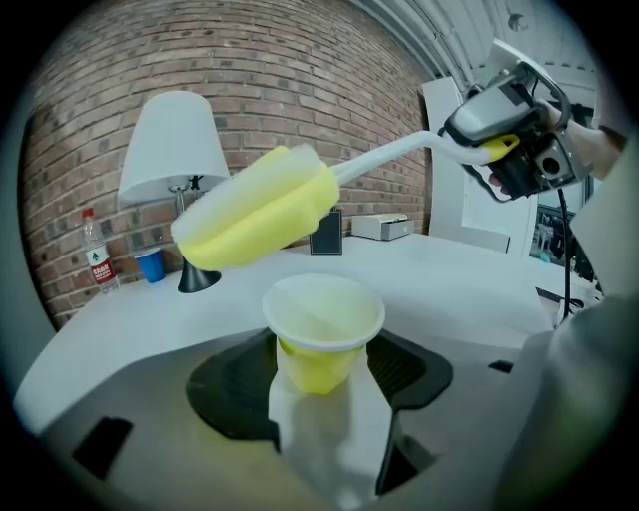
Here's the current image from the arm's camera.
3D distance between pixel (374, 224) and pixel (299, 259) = 32.1 cm
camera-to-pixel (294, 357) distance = 7.1 cm
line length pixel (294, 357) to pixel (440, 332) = 17.8 cm
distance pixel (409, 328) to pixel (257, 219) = 19.8 cm
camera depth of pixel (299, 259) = 38.3 cm
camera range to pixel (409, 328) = 15.7 cm
